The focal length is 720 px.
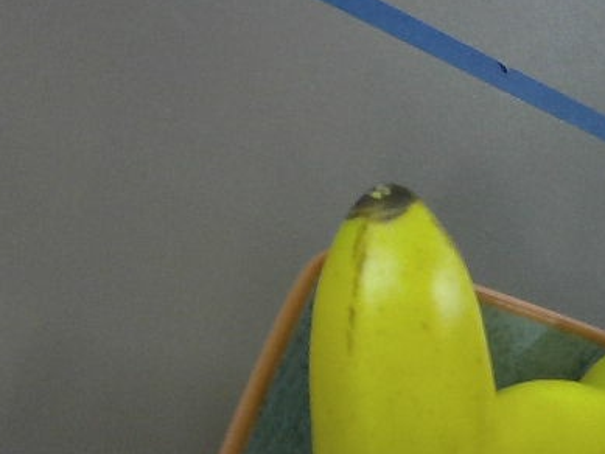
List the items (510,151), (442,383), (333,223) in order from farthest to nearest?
(510,151), (333,223), (442,383)

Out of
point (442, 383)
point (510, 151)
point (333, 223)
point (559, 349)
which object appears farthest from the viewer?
point (510, 151)

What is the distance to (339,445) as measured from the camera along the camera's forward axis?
142 millimetres

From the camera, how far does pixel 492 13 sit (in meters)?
0.27

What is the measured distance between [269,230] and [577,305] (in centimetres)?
12.5

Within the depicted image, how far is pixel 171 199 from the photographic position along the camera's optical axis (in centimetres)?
22.6

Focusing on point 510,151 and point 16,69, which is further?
point 510,151

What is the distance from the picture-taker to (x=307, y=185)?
0.24m

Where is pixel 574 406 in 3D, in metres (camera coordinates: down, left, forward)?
(0.042, -0.063, 0.161)

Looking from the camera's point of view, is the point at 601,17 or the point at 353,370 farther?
the point at 601,17

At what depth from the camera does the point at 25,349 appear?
210mm

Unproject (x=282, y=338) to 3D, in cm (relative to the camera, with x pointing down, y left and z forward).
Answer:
(2.6, 0.5, 16.7)

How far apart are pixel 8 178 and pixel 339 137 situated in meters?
0.10

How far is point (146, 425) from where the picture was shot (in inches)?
8.59

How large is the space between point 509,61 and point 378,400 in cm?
17.5

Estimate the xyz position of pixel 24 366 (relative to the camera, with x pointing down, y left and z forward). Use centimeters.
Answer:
(3.9, 7.8, 21.0)

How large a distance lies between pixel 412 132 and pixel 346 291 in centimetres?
12.2

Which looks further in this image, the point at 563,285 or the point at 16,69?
the point at 563,285

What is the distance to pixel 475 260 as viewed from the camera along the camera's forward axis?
0.845ft

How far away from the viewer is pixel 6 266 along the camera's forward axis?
8.30 inches

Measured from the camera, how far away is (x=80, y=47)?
22.2 centimetres

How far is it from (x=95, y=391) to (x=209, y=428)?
3.5 cm

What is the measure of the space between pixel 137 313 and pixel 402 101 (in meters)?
0.11
